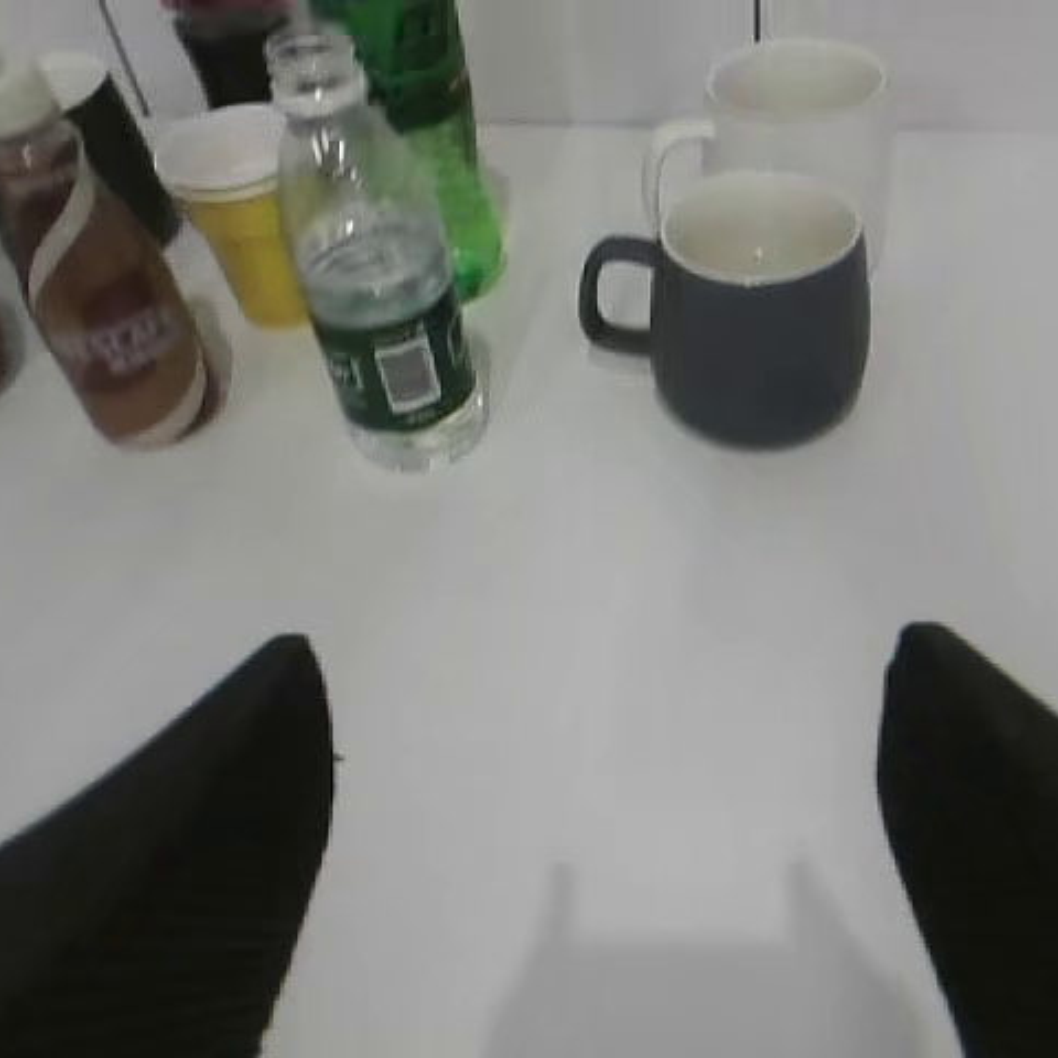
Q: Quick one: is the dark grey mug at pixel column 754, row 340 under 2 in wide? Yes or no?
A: no
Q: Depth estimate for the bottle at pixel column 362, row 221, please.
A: I'd say 14.5 in.
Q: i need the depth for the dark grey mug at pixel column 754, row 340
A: Roughly 15.3 in.
